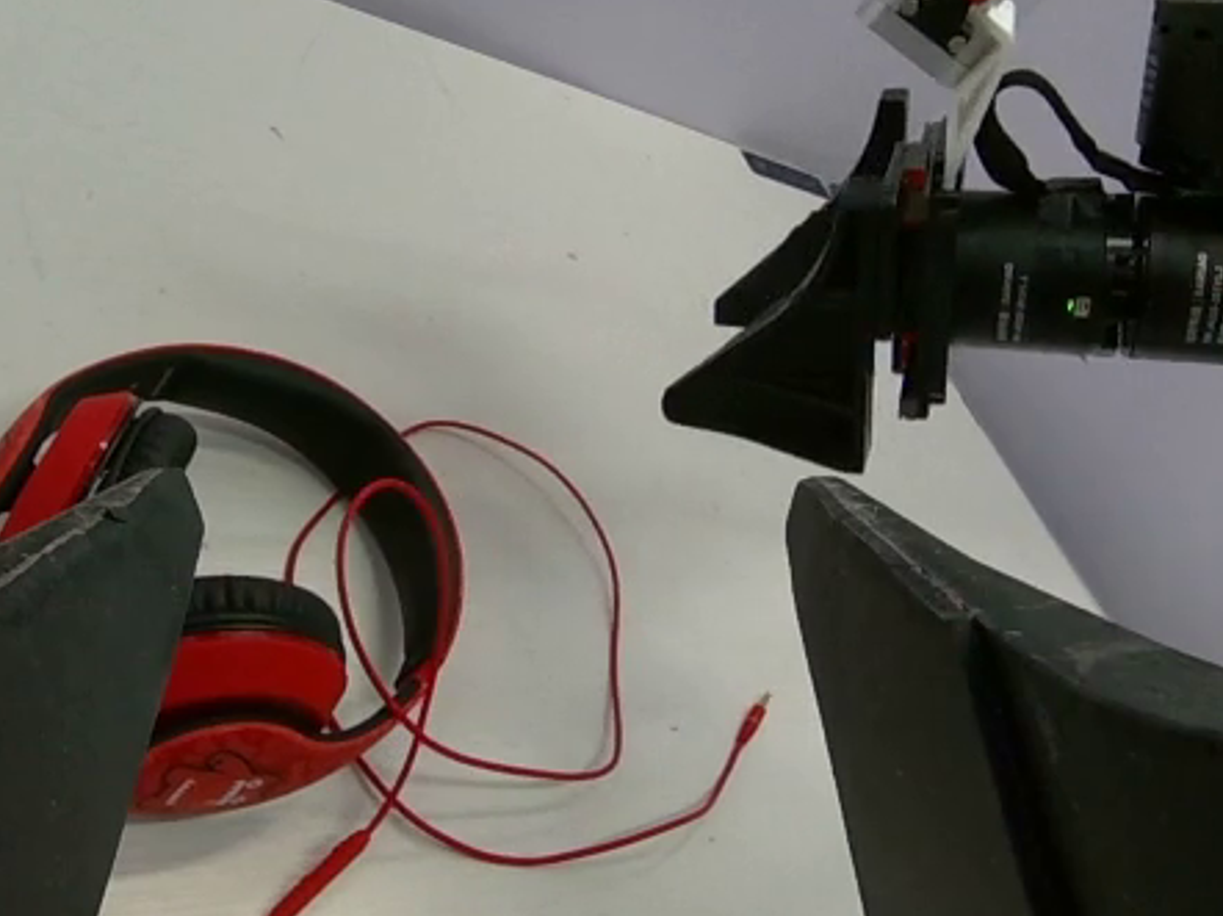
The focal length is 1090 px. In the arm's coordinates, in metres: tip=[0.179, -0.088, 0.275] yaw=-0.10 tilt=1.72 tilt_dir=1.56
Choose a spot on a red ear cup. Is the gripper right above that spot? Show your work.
Red ear cup: pixel (255, 684)
Going straight down, the gripper lands: below the image
Offset right in the image: about 0.023 m
Offset up in the image: about 0.078 m
Image right, in the arm's axes = (cos(yaw), sin(yaw)) = (cos(-0.10), sin(-0.10)) = (0.995, -0.100)
Image up, in the arm's axes = (-sin(yaw), cos(yaw)) = (0.100, 0.995)
Move = offset right * image right + offset up * image up = 0.023 * (0.995, -0.100) + 0.078 * (0.100, 0.995) = (0.031, 0.075) m
New position = tip + move = (0.179, -0.088) + (0.031, 0.075) = (0.210, -0.013) m
Distance to move = sqrt(0.031^2 + 0.075^2) = 0.081 m
Lined up (within 0.02 m)? 0.081 >= 0.02, so no
